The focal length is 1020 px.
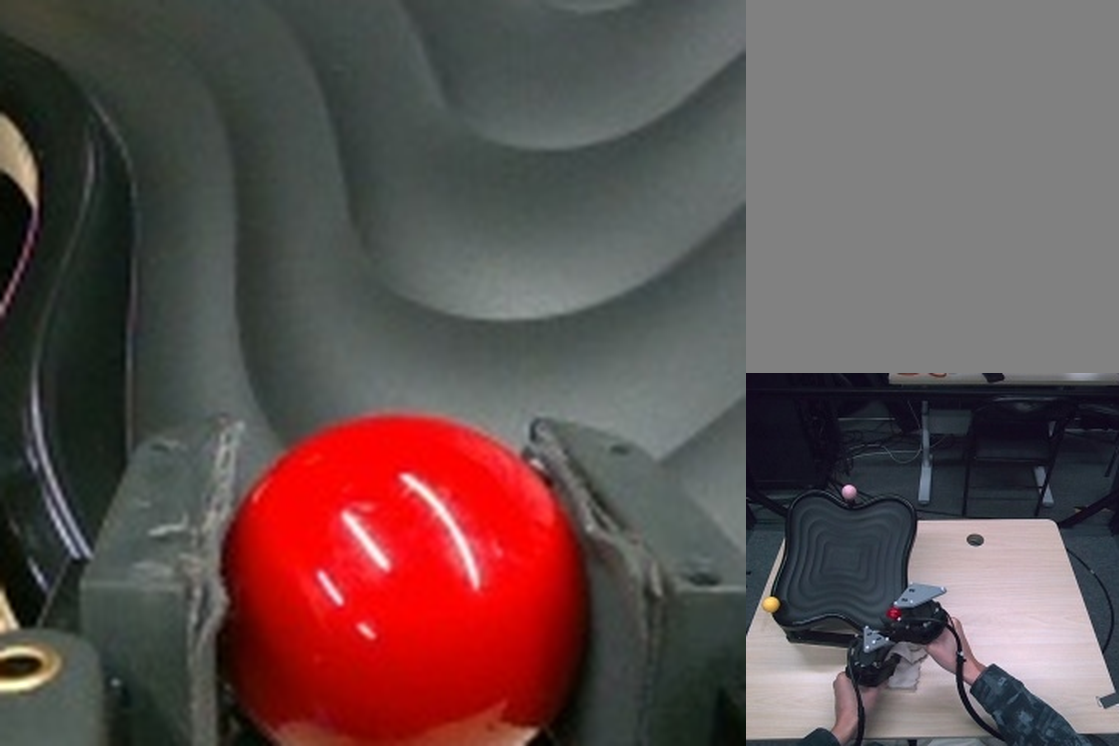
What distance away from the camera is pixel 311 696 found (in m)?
0.080

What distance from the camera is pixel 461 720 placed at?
8.0 cm

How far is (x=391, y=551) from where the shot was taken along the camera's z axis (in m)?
0.082

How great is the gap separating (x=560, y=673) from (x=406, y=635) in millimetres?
15

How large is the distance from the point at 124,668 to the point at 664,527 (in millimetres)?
43

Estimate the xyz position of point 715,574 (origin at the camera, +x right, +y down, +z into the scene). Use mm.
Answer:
(25, 15, 75)

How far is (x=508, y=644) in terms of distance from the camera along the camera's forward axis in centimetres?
8.1

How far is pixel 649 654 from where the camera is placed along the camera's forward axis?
0.074 metres

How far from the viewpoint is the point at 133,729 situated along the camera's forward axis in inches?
2.81

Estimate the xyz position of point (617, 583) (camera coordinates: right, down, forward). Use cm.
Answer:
(1.9, 1.7, 8.1)

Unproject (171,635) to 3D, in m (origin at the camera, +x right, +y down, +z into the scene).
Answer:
(-0.015, 0.019, 0.071)

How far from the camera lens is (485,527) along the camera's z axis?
0.275ft

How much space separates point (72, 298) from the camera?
0.146m

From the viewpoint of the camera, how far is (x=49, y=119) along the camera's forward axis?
171 millimetres
